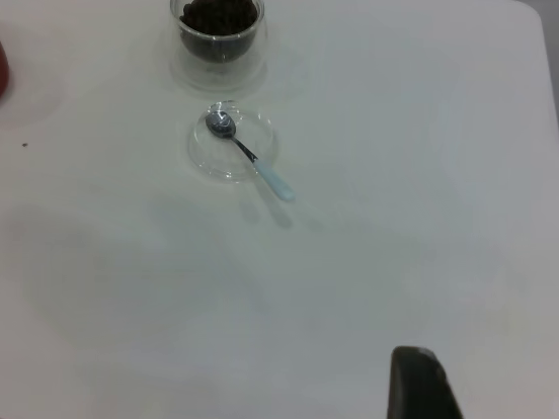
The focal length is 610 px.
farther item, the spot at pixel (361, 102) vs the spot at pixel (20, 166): The spot at pixel (361, 102)
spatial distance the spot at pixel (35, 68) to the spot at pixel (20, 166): 11.8 centimeters
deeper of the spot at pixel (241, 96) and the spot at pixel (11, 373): The spot at pixel (241, 96)
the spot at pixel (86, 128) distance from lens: 56.8 centimeters
